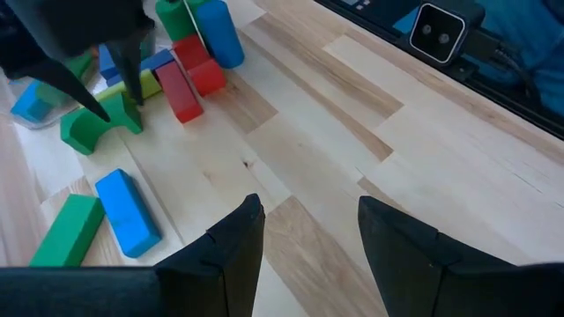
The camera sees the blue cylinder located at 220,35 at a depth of 27.8cm.
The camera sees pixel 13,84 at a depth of 34.5cm.
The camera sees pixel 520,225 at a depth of 19.3cm.
